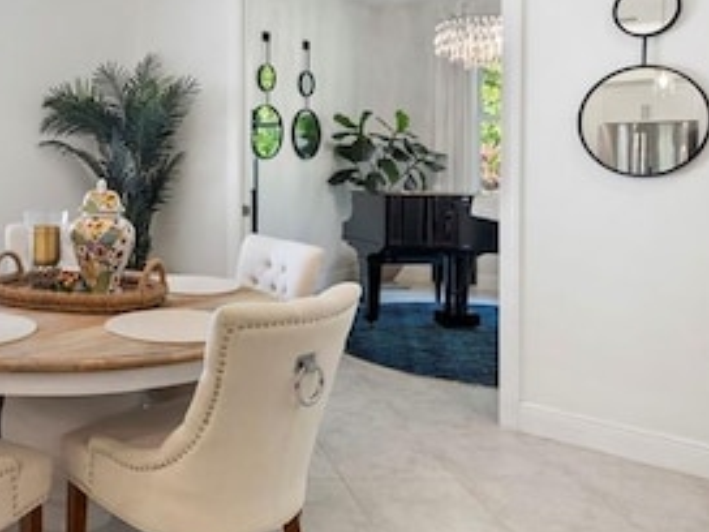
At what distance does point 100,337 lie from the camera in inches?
71.0

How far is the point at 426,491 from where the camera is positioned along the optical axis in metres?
2.93

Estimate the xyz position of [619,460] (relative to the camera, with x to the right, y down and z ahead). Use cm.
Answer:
(101, 76, 343)

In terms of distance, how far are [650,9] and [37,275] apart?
2675 millimetres

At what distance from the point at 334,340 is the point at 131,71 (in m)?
3.36

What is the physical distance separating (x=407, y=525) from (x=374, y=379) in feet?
5.29

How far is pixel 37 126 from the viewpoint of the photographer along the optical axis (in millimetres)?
3840

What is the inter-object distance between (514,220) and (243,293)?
1.55m

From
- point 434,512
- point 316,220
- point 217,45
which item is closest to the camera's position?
point 434,512

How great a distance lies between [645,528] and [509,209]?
1341mm

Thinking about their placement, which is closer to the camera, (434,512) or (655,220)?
(434,512)

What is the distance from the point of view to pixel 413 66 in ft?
24.5

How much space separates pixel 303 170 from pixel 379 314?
4.94ft

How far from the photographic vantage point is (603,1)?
321cm

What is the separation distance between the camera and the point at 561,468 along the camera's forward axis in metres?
3.28

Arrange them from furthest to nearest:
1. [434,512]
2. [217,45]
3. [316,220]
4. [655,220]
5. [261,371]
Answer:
[316,220]
[217,45]
[655,220]
[434,512]
[261,371]

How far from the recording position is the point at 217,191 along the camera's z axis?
14.1 ft

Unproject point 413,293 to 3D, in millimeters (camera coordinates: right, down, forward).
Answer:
(458, 217, 7038)

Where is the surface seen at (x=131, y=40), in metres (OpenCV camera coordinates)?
(-1.53, -1.55, 4.40)

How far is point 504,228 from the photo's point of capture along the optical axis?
3.56 meters

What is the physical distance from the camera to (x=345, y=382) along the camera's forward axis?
4157 mm

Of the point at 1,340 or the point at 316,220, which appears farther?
the point at 316,220

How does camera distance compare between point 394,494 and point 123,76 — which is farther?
point 123,76
